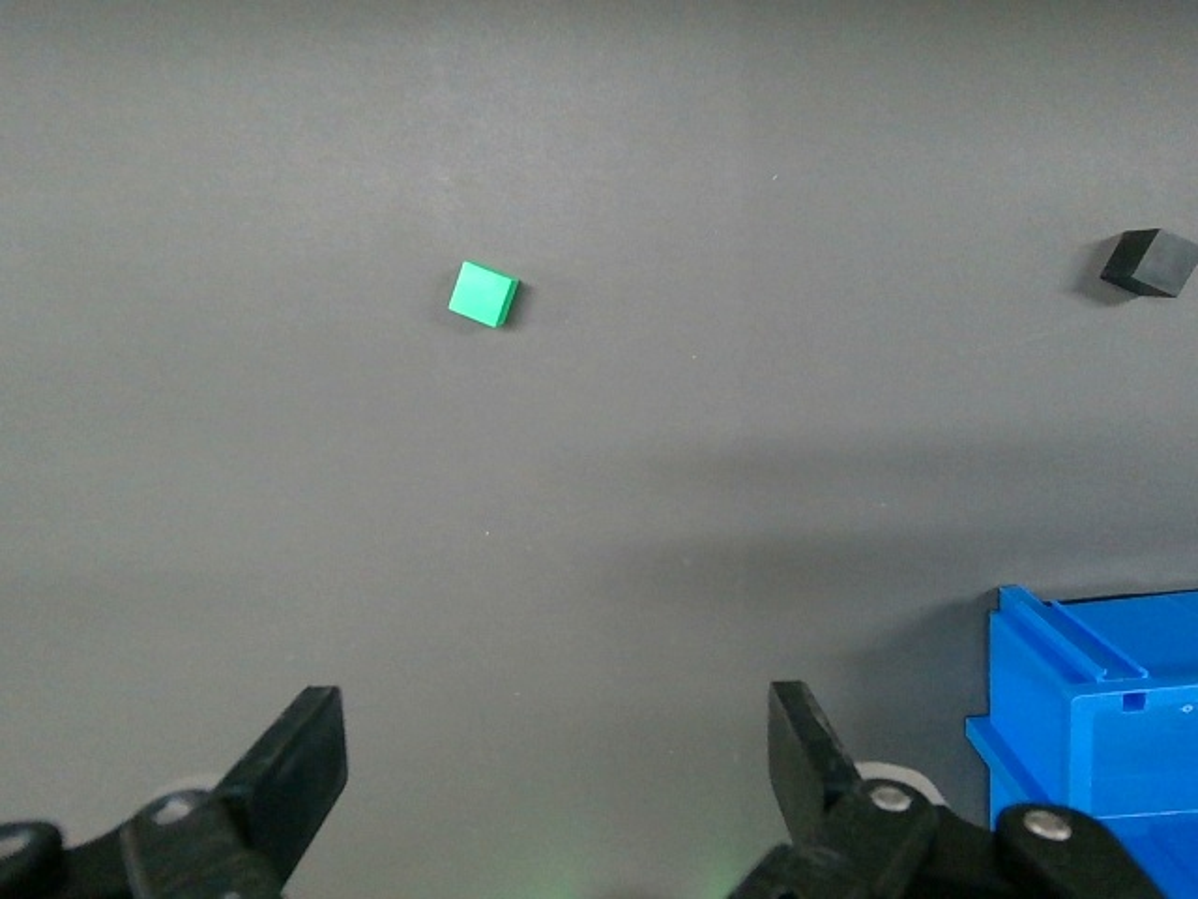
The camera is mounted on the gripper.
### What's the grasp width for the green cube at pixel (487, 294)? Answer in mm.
41 millimetres

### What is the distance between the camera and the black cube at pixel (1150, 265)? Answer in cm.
That's 46.9 centimetres.

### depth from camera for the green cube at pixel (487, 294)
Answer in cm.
Its depth is about 50.0 centimetres.

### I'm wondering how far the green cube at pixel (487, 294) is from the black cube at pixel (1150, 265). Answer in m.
About 0.438 metres apart.

